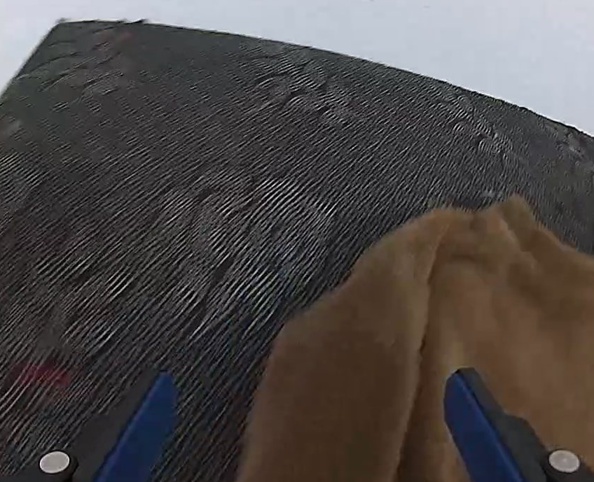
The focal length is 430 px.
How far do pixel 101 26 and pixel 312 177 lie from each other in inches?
8.99

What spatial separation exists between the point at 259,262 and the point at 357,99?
0.551ft

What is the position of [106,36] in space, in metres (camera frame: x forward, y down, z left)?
(0.292, -0.164, 0.152)

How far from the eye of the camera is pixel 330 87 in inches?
12.27

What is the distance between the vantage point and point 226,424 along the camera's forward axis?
0.531ft

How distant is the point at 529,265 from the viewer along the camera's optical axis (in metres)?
0.219

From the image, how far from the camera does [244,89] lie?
285 millimetres

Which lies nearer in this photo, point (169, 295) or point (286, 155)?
point (169, 295)

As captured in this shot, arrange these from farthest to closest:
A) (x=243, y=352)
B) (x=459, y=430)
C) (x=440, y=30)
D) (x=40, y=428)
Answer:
1. (x=440, y=30)
2. (x=243, y=352)
3. (x=40, y=428)
4. (x=459, y=430)

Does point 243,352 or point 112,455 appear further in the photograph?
point 243,352

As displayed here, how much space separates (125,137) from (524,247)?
0.241 meters

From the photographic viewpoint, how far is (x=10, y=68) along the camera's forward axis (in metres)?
0.333

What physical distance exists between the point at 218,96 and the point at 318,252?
131mm

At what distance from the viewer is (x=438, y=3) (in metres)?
0.318

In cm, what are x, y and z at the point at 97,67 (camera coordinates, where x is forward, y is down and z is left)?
(26.7, -12.4, 14.3)

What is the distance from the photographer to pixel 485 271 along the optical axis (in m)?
0.212

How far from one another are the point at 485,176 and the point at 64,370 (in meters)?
0.294

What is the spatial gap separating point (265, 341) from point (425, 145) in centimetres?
19.4

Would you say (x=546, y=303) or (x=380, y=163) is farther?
(x=380, y=163)

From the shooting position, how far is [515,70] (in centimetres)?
37.0

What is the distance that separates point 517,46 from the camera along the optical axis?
348mm

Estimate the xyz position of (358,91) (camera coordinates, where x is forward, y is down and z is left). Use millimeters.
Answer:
(317, -115, -46)

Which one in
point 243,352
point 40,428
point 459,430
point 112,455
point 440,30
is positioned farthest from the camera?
point 440,30
